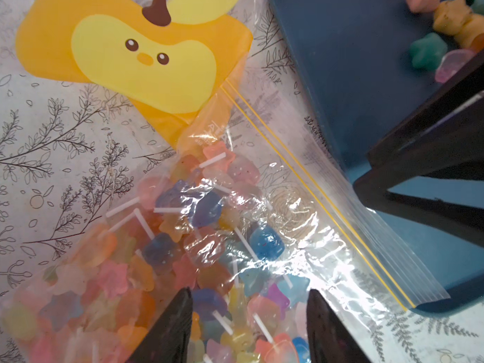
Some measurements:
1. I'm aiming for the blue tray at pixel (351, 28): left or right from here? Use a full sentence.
Compared with the jaws, the blue tray at pixel (351, 28) is off to the right.
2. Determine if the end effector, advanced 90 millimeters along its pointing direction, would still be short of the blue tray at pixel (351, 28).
yep
